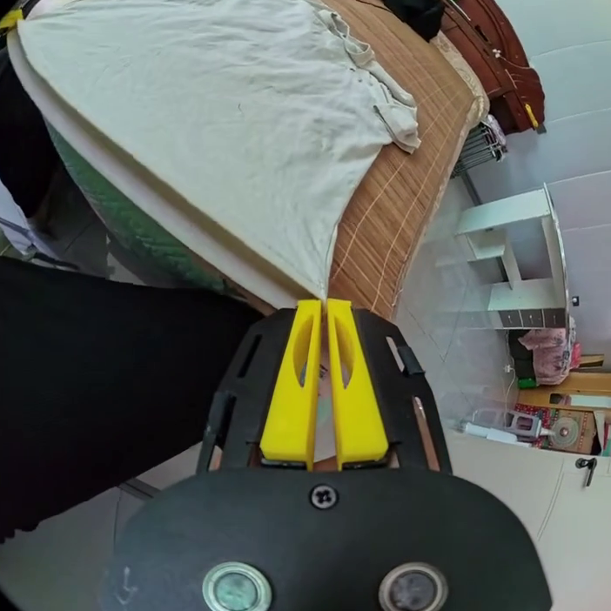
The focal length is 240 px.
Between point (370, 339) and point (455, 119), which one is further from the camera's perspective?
point (455, 119)

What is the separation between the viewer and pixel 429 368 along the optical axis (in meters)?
1.29

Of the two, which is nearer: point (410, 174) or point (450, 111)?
point (410, 174)

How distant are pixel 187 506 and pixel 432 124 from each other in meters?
0.79

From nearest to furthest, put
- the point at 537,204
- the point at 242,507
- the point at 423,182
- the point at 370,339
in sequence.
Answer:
the point at 242,507 < the point at 370,339 < the point at 423,182 < the point at 537,204

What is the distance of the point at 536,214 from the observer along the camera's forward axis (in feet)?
3.26

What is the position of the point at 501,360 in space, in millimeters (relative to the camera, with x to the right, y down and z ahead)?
(2054, 576, 1998)

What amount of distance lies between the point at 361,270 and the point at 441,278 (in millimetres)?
1374

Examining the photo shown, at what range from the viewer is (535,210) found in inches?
39.75

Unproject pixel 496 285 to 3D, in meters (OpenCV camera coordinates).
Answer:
(1.789, -0.207, 1.849)

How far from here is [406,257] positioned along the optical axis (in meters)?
0.36

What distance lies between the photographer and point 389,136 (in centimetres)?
35.7

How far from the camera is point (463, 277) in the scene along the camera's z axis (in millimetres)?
1566

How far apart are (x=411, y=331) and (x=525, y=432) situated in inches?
99.21

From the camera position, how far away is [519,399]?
94.34 inches

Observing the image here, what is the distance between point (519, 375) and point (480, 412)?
4.360ft

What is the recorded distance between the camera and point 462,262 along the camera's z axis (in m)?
1.57

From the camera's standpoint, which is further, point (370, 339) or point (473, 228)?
point (473, 228)

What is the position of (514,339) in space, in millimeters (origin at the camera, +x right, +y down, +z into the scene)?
(2280, 357, 2031)

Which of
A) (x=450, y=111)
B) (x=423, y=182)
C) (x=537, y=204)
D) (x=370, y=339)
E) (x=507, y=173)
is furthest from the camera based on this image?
(x=507, y=173)

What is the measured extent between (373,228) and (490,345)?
2.24 meters

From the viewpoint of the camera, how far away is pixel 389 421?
0.207 ft

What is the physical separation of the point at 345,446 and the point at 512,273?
7.532ft
